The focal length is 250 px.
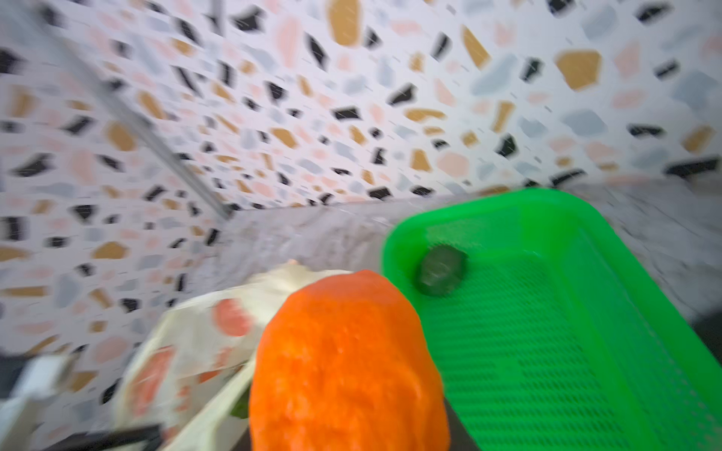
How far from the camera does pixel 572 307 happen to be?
0.323 metres

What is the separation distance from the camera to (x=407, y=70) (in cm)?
39.4

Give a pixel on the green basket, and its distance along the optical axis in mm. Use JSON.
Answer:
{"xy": [586, 241], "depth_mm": 293}

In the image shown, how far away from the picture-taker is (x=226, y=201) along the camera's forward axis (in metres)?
0.801

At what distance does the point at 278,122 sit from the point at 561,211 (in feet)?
1.649

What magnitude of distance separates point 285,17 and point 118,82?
44.2cm

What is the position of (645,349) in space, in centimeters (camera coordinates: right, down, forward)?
(27.5, 11.1, 23.9)

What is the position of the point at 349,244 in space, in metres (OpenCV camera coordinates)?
(-0.014, 0.041, 0.548)

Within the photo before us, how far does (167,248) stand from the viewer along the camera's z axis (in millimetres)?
691

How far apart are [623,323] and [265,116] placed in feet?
2.006

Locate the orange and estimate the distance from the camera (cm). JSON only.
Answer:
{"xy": [348, 363], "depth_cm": 6.3}

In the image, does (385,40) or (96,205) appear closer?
(385,40)

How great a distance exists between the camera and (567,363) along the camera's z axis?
11.66 inches

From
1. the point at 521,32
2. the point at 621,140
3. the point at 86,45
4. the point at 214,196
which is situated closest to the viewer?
the point at 521,32

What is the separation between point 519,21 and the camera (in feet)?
1.045

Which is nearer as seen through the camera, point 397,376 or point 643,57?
point 397,376

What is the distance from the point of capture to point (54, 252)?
1.682 feet

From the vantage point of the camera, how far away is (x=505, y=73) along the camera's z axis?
36.3cm

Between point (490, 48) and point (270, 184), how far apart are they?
0.546 m
